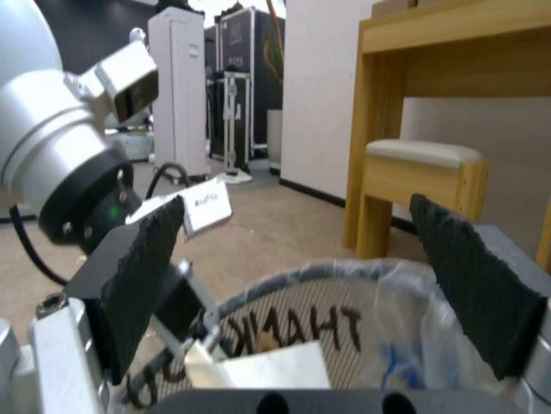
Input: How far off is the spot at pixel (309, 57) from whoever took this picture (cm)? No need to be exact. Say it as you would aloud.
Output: Two hundred one centimetres
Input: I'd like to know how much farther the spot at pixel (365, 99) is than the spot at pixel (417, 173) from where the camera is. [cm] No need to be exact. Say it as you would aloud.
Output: Thirty-seven centimetres
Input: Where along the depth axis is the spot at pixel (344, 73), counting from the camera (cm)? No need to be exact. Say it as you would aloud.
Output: One hundred seventy-nine centimetres
